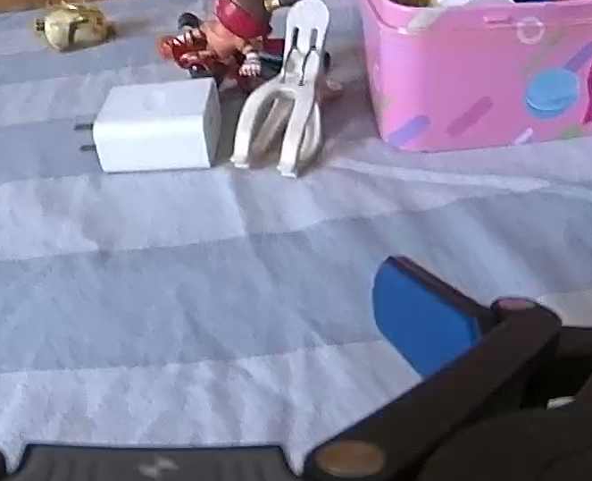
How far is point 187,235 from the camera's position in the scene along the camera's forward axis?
0.869 ft

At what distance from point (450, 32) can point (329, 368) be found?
142 mm

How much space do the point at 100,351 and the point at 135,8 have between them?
1.138 feet

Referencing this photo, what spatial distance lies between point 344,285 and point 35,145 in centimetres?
18.6

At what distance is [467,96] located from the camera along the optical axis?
0.910 ft

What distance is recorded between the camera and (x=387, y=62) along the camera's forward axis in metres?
0.279

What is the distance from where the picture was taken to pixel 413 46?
0.866ft

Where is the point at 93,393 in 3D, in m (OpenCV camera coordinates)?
(-0.064, 0.052, 0.208)

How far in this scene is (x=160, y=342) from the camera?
22.3 centimetres

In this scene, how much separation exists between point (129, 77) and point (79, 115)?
47 mm

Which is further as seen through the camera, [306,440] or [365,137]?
[365,137]

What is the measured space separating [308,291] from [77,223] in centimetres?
10.7

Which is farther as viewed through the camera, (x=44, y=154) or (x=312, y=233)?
(x=44, y=154)

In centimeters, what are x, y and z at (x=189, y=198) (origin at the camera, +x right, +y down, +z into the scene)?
(-4.6, -1.8, 28.2)

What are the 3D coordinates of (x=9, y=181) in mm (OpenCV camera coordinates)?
(-139, -26, 300)

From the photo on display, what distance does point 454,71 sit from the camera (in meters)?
0.270

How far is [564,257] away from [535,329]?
159 millimetres

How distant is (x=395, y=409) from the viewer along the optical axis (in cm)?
7.5

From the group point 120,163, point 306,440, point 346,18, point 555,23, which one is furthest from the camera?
point 346,18

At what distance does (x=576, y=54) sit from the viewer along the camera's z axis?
0.265 metres

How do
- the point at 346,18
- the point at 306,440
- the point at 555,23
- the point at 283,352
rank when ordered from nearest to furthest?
the point at 306,440
the point at 283,352
the point at 555,23
the point at 346,18

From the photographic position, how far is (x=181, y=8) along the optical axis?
0.475m

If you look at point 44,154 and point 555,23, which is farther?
point 44,154
